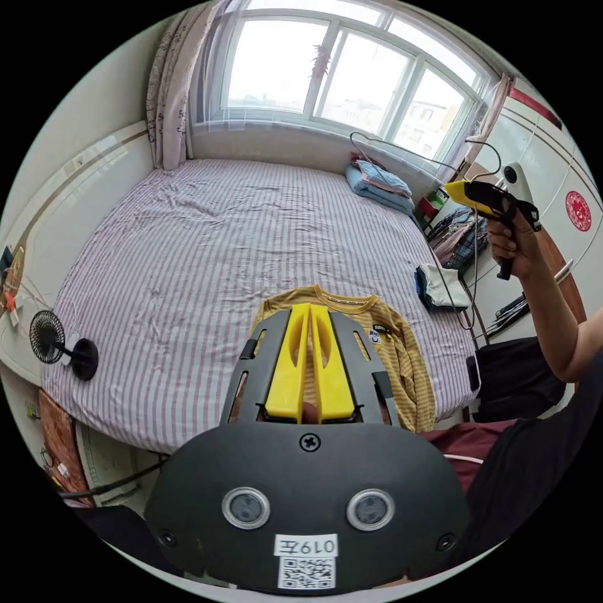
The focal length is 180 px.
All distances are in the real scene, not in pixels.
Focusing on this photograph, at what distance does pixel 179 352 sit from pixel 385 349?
0.690m

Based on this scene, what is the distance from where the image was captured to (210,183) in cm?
89.6

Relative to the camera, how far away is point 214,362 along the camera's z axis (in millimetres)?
467

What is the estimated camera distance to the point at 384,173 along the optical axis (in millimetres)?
1089

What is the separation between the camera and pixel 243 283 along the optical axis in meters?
0.616

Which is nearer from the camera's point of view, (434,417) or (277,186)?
(434,417)

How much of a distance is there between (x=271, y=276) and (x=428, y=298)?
0.716 meters

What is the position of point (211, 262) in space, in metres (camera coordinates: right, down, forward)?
(-0.365, -0.172, 0.626)

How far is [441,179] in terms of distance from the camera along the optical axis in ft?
4.359

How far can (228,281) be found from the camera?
23.84 inches

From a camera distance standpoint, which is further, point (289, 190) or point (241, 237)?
point (289, 190)

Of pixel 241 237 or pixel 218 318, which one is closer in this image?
pixel 218 318

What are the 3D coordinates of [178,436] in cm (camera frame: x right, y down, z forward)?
(-34.4, 35.5, 32.7)

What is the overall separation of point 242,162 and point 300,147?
1.675 feet

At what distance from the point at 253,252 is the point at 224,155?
1.269m

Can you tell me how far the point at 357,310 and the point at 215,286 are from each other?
1.739ft

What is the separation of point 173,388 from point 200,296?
0.316 meters

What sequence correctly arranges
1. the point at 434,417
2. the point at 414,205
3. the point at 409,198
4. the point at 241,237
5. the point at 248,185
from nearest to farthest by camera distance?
the point at 434,417, the point at 241,237, the point at 248,185, the point at 409,198, the point at 414,205

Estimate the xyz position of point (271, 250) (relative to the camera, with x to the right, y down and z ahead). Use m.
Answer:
(-0.140, -0.233, 0.716)

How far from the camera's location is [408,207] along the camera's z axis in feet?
3.877

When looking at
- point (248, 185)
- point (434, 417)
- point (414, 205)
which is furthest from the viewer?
point (414, 205)

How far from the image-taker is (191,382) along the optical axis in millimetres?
420

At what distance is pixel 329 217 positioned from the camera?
918 mm
